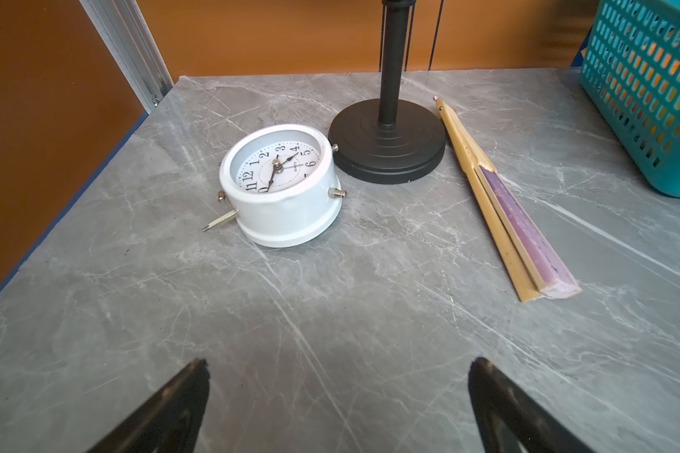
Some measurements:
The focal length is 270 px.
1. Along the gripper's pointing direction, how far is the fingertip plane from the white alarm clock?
5 inches
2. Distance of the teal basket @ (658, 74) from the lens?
8 inches
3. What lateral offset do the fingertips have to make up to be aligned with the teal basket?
right by 10 inches
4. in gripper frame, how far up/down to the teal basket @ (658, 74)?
up by 3 inches
